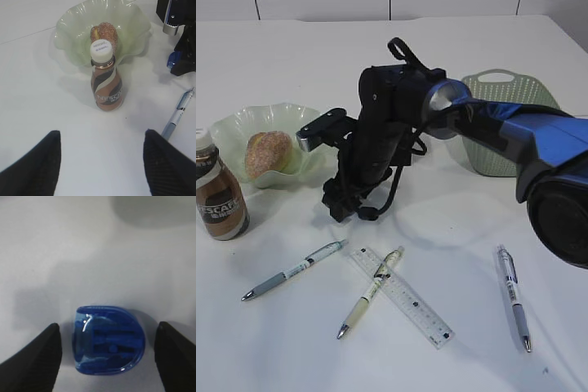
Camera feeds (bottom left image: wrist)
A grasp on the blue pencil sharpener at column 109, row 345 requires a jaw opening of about 4 cm.
